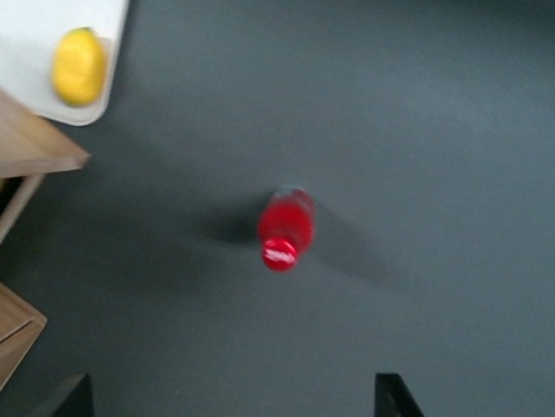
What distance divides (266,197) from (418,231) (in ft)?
0.590

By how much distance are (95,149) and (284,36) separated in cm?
25.6

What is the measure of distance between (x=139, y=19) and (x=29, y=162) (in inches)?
10.71

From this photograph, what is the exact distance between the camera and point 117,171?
0.568m

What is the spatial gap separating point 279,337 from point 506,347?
0.273 metres

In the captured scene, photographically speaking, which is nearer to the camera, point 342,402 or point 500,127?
point 500,127

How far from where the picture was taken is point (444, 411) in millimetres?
601

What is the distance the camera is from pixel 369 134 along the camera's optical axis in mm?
542

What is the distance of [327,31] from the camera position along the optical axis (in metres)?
0.524

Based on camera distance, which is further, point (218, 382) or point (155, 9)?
point (218, 382)

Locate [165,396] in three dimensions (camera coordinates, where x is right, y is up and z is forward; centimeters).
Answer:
(-14.8, -24.8, 62.2)

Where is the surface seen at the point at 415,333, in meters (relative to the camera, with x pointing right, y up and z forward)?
(0.167, -0.152, 0.584)

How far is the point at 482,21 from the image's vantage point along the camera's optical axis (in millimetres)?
513

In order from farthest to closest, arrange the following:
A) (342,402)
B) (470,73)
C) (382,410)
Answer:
(342,402) → (470,73) → (382,410)

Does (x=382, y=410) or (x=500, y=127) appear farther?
(x=500, y=127)

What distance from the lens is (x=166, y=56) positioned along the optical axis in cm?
53.9

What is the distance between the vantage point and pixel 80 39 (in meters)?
0.499

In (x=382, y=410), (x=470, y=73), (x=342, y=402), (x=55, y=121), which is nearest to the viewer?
(x=382, y=410)

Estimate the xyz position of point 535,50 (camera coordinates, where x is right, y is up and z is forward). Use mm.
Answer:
(271, 166, 516)

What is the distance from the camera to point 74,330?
61.3 centimetres

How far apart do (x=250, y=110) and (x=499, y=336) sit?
0.398 m

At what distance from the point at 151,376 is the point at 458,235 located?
16.60 inches

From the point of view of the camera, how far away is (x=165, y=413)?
0.628m
